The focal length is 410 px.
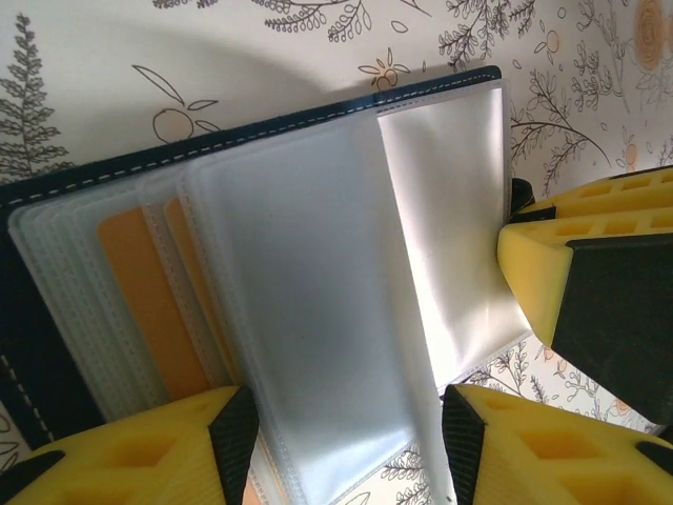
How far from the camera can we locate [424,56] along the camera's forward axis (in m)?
0.13

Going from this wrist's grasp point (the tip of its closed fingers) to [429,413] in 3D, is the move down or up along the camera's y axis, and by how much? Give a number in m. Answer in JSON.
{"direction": "down", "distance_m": 0.019}

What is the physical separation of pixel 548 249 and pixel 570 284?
0.01 m

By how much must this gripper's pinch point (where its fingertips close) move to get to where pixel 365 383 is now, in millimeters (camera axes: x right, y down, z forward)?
(5, 2, 21)

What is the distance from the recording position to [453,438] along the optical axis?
8.6 cm

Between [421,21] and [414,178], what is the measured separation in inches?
2.04

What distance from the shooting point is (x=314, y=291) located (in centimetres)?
10.1

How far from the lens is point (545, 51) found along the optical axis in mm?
167

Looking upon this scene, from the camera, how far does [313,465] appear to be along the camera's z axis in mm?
109

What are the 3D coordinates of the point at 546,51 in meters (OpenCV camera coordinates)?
(0.085, -0.083, 0.167)

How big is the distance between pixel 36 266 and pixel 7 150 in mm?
22

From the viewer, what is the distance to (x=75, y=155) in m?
0.08

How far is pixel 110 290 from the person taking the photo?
82 mm

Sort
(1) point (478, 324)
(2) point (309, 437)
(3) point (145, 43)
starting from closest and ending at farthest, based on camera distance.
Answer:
1. (3) point (145, 43)
2. (2) point (309, 437)
3. (1) point (478, 324)

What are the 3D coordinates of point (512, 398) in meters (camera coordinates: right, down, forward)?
(0.034, 0.029, 0.080)

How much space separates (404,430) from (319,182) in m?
0.08

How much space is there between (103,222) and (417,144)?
3.27 inches

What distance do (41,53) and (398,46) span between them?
0.300 ft

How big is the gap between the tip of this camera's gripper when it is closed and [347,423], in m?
0.02

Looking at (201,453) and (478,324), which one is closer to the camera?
(201,453)

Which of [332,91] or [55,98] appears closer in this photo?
[55,98]

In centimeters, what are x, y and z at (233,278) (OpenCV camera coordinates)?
(-2.3, 0.5, 8.9)

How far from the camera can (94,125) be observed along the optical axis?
0.08 metres

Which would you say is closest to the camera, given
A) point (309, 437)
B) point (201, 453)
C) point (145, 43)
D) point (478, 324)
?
point (201, 453)

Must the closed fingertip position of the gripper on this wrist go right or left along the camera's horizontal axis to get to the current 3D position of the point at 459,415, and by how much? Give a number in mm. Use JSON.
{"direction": "right", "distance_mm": 22}

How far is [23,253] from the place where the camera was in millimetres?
74

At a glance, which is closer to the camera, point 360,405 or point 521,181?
point 360,405
